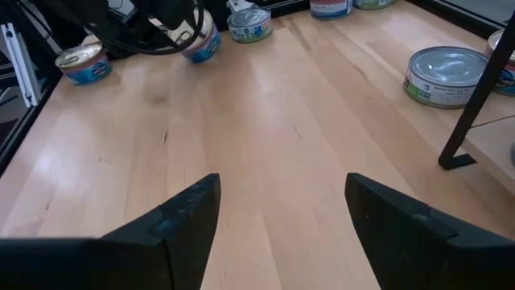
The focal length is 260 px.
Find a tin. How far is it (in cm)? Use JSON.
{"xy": [83, 63], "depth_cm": 47.6}
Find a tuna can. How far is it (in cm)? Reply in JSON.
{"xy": [446, 68], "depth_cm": 30.1}
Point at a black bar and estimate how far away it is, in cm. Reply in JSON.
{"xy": [446, 162], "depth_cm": 24.9}
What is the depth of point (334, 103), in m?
0.35
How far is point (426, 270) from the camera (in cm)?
6.2
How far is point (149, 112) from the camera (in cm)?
41.0
